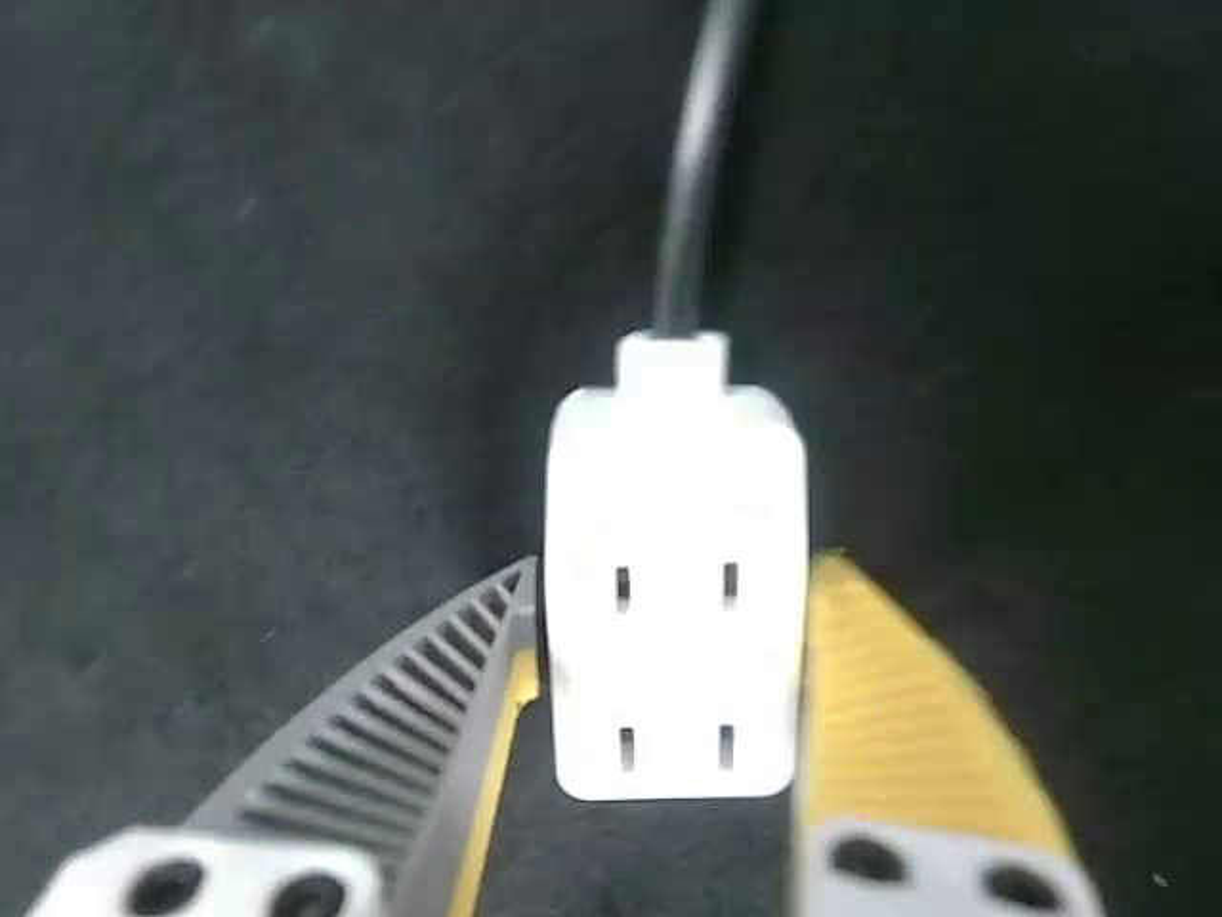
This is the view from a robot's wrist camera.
Q1. If I'm looking through this camera, how far away is the white plastic outlet socket block at (676, 558)? I need it in inches.
A1. roughly 3.8in

Q2. Length of the white plastic outlet socket block at (676, 558) (longest side)? I need it in inches.
A2. roughly 2.2in

Q3. Can I get the width of the white plastic outlet socket block at (676, 558)? I need it in inches.
A3. roughly 1.2in

